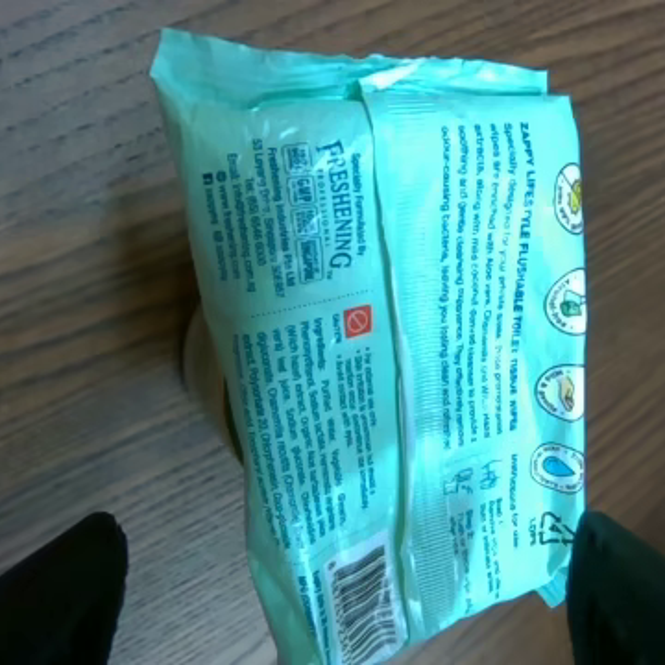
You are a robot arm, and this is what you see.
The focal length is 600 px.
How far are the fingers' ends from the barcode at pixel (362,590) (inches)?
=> 1 inch.
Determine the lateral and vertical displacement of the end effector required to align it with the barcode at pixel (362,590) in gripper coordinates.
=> It's 0.006 m right and 0.024 m down in the gripper's frame.
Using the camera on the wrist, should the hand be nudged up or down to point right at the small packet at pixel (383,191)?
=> Up.
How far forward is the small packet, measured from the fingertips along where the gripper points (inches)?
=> 1 inch.
